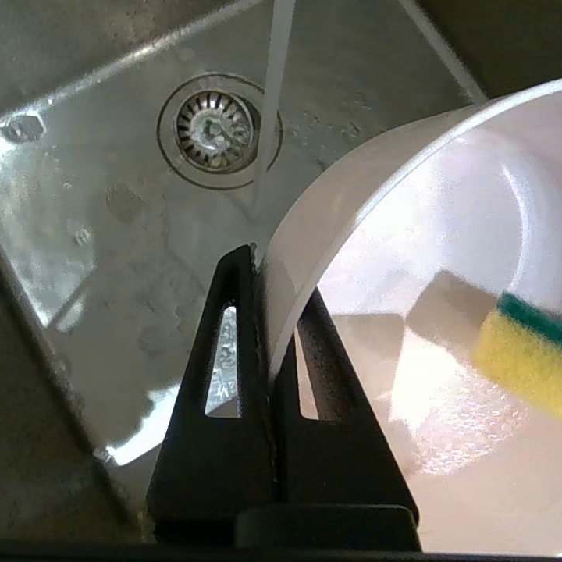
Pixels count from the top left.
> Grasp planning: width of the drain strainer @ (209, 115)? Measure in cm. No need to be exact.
around 10cm
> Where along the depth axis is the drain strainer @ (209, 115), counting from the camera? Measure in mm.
around 486mm
